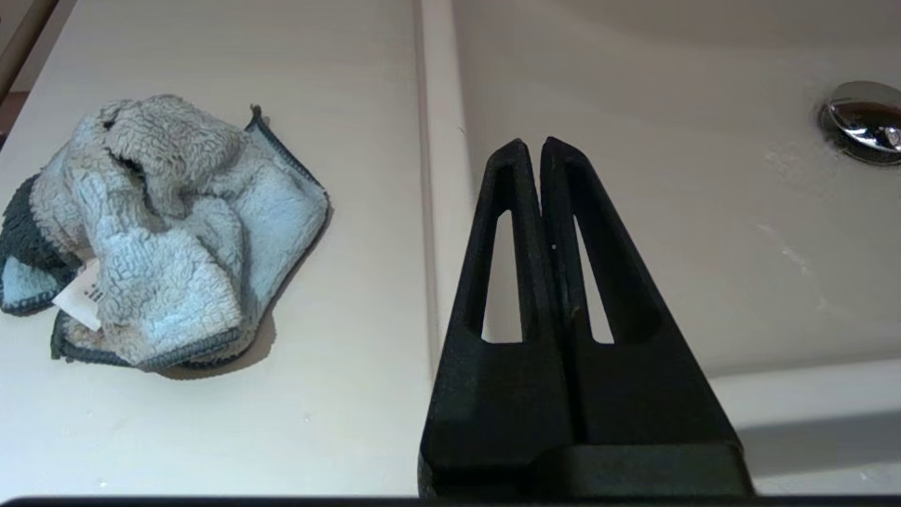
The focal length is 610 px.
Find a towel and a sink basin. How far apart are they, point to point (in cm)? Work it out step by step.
Towel: pixel (176, 196), depth ~ 26.0 cm
Sink basin: pixel (672, 0), depth ~ 44.3 cm
Offset in the image plane ~ 30.6 cm
Depth offset = 44.3 - 26.0 = 18.3 cm
Total distance = sqrt(offset in the image plane**2 + depth offset**2) = sqrt(30.6**2 + 18.3**2) = 35.7 cm
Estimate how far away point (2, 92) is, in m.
0.397
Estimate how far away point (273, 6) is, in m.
0.403
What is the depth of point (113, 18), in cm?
39.0
